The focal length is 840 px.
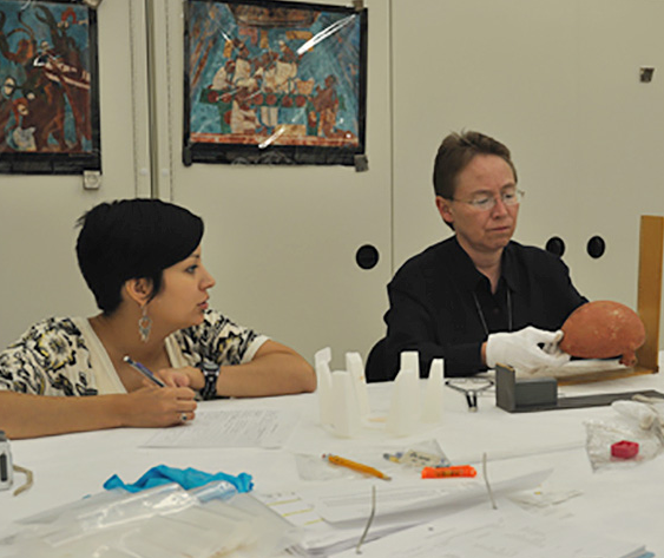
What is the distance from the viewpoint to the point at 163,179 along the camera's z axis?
261cm

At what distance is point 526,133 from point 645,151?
517mm

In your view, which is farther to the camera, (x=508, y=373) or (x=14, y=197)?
(x=14, y=197)

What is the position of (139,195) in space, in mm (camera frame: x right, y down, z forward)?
(-592, -258, 2616)

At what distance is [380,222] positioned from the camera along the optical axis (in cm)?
285

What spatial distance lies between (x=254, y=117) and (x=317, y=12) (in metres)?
0.40

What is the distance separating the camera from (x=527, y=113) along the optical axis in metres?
3.00

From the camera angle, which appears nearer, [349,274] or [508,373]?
[508,373]

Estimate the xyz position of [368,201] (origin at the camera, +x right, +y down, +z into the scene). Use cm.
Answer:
(12, -26, 284)

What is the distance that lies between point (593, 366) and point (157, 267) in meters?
1.03

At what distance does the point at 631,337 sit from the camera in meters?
1.83

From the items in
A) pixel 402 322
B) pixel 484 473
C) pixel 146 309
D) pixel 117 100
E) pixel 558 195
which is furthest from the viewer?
pixel 558 195

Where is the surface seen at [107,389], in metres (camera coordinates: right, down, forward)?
(-0.47, 0.23, 1.78)

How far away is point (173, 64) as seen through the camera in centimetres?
259

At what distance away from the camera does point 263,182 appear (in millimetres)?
2721

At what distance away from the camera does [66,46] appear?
2.49 meters

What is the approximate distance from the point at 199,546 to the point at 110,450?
0.52 m

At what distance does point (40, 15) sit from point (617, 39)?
1.99 meters

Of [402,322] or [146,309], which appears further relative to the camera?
[402,322]

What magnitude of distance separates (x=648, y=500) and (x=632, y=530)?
0.11 metres

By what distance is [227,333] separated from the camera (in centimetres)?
197

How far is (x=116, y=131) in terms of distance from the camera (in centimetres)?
256

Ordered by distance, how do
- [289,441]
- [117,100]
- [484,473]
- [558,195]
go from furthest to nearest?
[558,195], [117,100], [289,441], [484,473]
